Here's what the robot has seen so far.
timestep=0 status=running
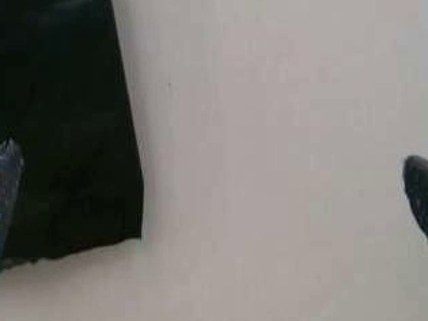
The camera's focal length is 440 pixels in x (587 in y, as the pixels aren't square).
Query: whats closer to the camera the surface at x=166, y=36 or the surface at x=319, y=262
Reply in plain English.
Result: That would be the surface at x=166, y=36.
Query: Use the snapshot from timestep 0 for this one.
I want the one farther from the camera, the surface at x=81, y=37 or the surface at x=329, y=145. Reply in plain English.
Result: The surface at x=329, y=145 is deeper.
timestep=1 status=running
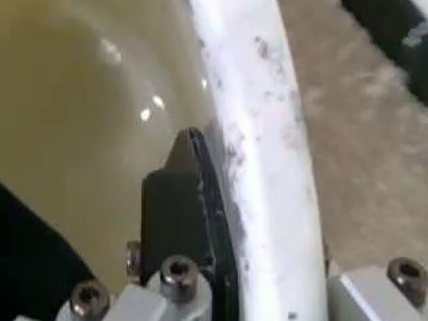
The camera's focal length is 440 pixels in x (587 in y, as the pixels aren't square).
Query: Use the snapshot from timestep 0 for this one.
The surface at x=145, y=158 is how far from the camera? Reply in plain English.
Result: Estimated at 528mm.
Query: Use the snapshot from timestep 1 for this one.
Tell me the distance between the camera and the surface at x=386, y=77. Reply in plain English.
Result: 372mm.
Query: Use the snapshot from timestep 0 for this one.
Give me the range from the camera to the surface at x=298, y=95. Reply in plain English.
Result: The camera is 526mm from the surface at x=298, y=95.
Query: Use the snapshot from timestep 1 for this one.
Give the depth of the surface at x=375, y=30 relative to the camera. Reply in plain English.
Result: The depth is 363mm.
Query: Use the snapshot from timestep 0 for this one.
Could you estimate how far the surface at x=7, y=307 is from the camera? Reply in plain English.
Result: Looks like 555mm.
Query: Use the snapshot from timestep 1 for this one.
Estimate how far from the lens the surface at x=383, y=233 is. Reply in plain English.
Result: Its depth is about 371mm.
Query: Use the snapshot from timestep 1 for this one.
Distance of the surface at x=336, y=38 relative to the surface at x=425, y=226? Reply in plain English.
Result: About 132mm apart.
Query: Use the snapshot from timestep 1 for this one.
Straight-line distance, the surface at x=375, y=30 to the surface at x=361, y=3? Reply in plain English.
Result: The distance is about 20mm.
